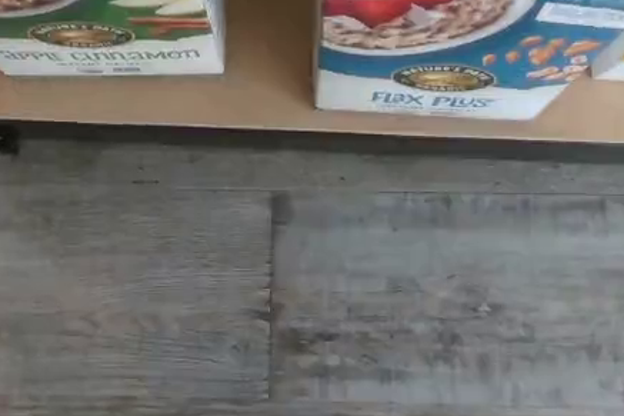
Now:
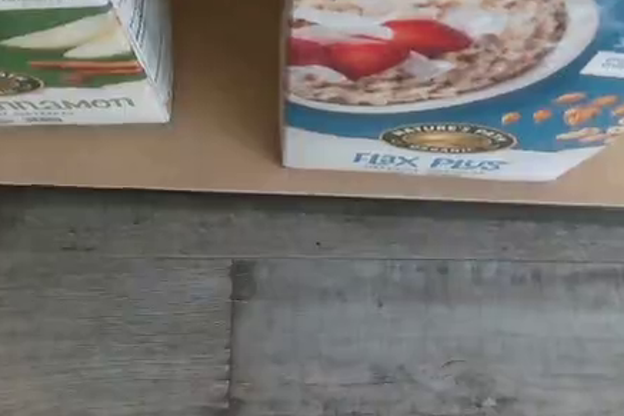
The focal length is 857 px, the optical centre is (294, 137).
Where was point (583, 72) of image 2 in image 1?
[537, 19]
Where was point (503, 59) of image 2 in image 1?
[478, 10]
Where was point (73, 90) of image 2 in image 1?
[155, 42]
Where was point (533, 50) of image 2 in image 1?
[499, 3]
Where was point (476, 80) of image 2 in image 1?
[460, 27]
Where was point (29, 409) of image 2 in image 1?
[107, 310]
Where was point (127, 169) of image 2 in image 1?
[191, 111]
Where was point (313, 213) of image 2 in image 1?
[338, 154]
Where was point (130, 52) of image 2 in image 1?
[203, 10]
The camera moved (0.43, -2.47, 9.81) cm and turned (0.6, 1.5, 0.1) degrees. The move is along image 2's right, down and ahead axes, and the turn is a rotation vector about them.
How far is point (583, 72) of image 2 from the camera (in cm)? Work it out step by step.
In image 1: (537, 19)
Lens distortion: small
Without the rotation = (537, 19) rotated by (-0.6, -1.5, -0.1) degrees = (512, 29)
Disparity in x = 512 − 583 = -71 px
Pixels from centre = 512 − 294 = 218 px
Depth = (focal length × move right − pixels from centre × move ahead) / disparity = (857 × 0.43 − 218 × 9.81) / (-71) = (368.51 − 2138.58) / (-71) = -1770.07 / (-71) = 24.9 cm
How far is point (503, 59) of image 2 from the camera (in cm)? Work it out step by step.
In image 1: (478, 10)
Lens distortion: small
Without the rotation = (478, 10) rotated by (-0.6, -1.5, -0.1) degrees = (454, 19)
Disparity in x = 454 − 503 = -49 px
Pixels from centre = 454 − 294 = 160 px
Depth = (focal length × move right − pixels from centre × move ahead) / disparity = (857 × 0.43 − 160 × 9.81) / (-49) = (368.51 − 1569.6) / (-49) = -1201.09 / (-49) = 24.5 cm
